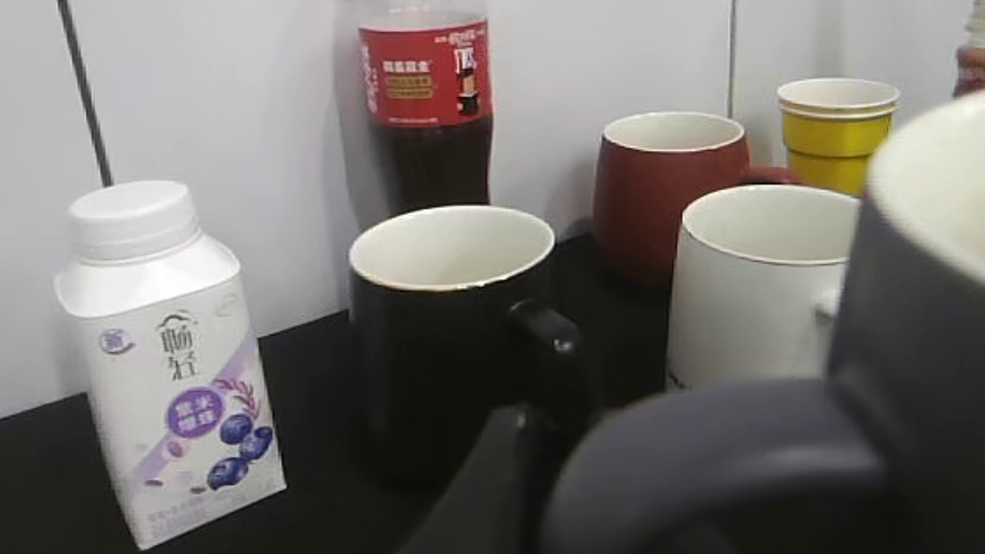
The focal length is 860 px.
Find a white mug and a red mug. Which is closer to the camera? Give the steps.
White mug: at (760, 225), depth ≈ 38.1 cm
Red mug: at (663, 162), depth ≈ 45.4 cm
Compare the depths: 38.1 < 45.4
Closer to the camera: white mug
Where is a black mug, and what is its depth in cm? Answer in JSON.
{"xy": [459, 331], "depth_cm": 30.8}
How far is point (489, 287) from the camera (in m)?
0.305
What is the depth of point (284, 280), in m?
0.458
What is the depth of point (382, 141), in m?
0.421
